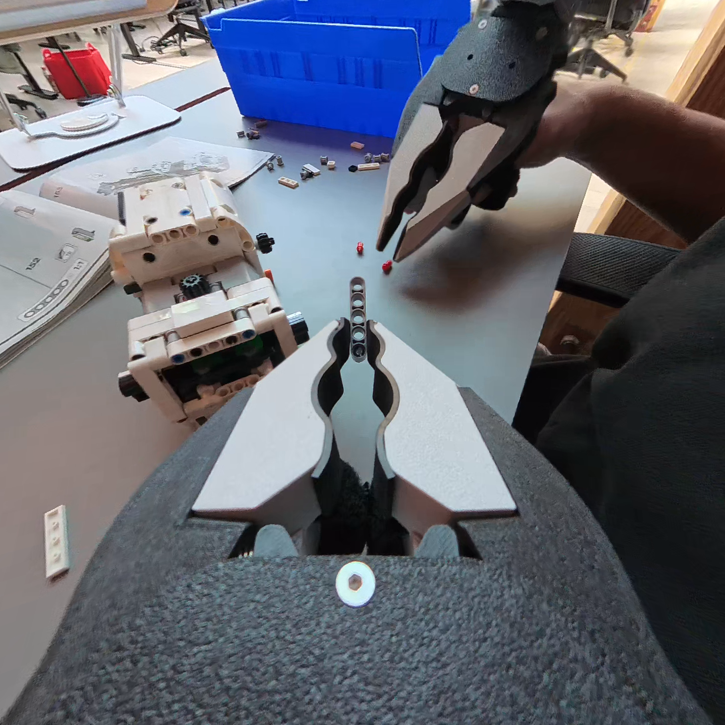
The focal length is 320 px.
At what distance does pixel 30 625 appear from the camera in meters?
0.140

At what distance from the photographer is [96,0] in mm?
343

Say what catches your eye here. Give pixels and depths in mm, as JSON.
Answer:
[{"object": "partly built white truck", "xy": [193, 292], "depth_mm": 156}, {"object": "white plate", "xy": [56, 541], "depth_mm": 155}, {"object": "grey table", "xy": [455, 308], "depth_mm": 238}, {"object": "blue bin", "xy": [338, 59], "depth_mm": 361}, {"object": "open instruction book", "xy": [39, 246], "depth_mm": 274}, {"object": "grey holed beam", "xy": [357, 308], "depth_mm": 145}]

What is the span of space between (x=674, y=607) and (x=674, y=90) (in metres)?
0.826

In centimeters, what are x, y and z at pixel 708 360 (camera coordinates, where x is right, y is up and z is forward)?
(14.9, 0.1, 13.9)

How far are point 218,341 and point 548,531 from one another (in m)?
0.138

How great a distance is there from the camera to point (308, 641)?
44 mm

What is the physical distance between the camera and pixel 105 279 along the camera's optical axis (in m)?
0.263

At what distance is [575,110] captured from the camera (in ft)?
0.785

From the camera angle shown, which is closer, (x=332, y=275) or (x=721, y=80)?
(x=332, y=275)

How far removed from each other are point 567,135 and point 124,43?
18.883 feet

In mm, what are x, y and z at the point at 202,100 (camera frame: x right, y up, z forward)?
(-264, 431, 526)

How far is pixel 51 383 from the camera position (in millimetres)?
212

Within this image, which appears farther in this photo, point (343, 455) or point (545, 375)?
point (545, 375)

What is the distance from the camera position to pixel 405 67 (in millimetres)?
341

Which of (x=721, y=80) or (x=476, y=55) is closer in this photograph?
(x=476, y=55)

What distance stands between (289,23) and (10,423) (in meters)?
0.459

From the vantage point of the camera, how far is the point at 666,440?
0.509 ft
